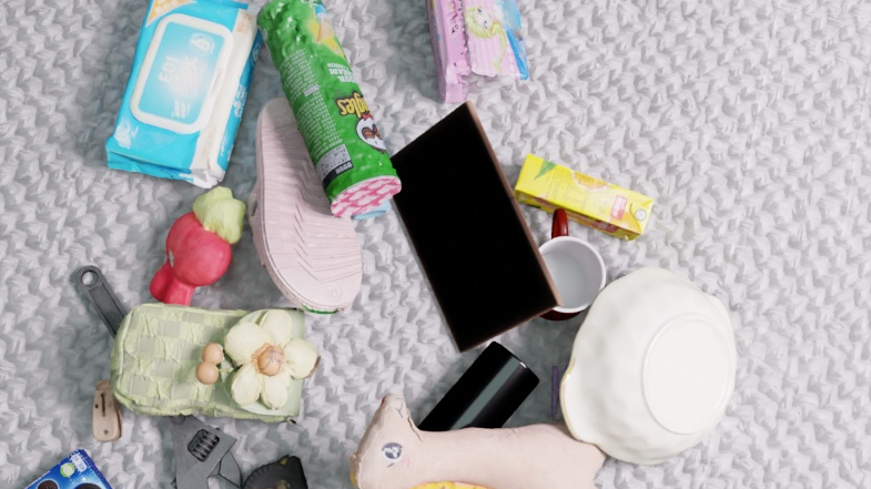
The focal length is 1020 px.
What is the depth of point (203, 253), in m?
0.969
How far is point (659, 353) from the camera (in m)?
0.923
